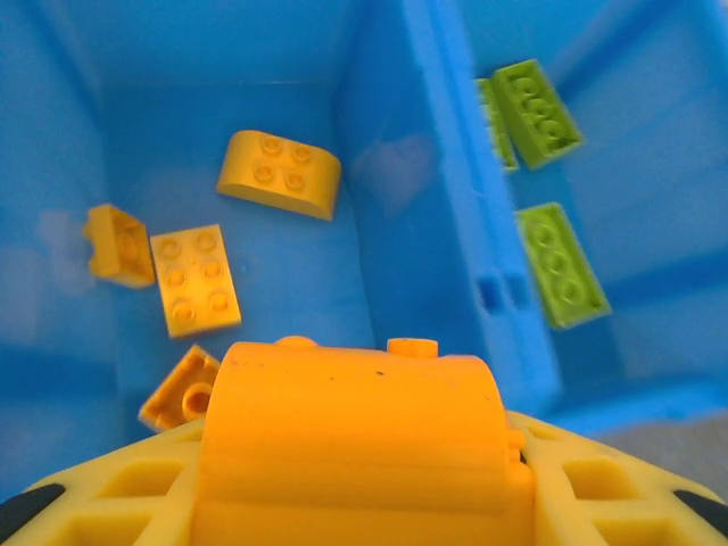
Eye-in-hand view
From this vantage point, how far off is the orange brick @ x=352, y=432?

6.2 centimetres

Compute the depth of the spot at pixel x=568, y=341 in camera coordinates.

26.6 centimetres

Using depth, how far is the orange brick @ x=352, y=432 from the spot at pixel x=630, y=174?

25.9 centimetres

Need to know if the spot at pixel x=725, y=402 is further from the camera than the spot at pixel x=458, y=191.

Yes

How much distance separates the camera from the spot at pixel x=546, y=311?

22.9 centimetres

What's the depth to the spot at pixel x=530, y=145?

27.8 centimetres

